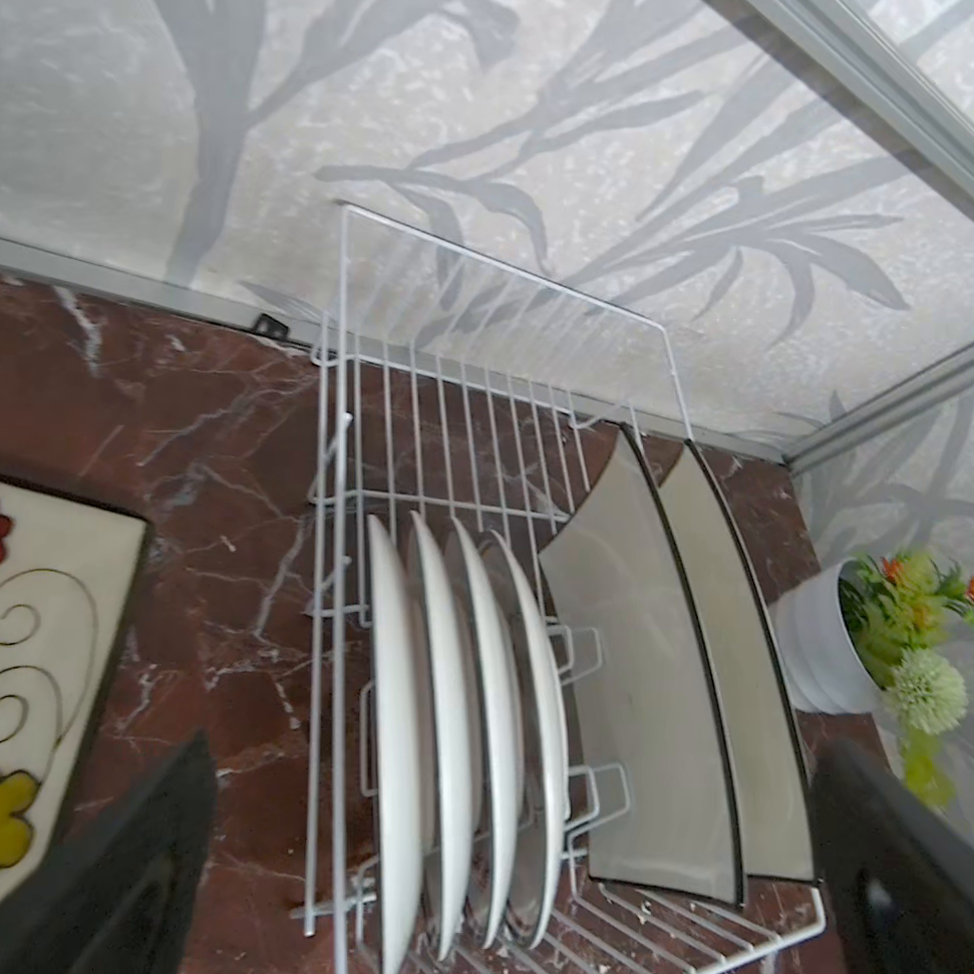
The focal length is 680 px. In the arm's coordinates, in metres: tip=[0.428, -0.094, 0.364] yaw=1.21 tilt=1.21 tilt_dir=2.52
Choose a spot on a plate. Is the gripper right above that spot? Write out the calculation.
Plate: pixel (498, 756)
Spot straight below the gripper: (95, 910)
Error right in the picture ≈ 0.113 m
Error up in the picture ≈ 0.045 m
Picture right, in the arm's axes = (cos(yaw), sin(yaw)) = (cos(1.21), sin(1.21)) = (0.353, 0.936)
Picture up, in the arm's axes = (-sin(yaw), cos(yaw)) = (-0.936, 0.353)
Move = error right * picture right + error up * picture up = 0.113 * (0.353, 0.936) + 0.045 * (-0.936, 0.353) = (-0.002, 0.122) m
Goal = tip + move = (0.428, -0.094) + (-0.002, 0.122) = (0.426, 0.028) m
Distance to move = sqrt((-0.002)^2 + 0.122^2) = 0.122 m
Lined up (within 0.02 m)? 0.122 >= 0.02, so no
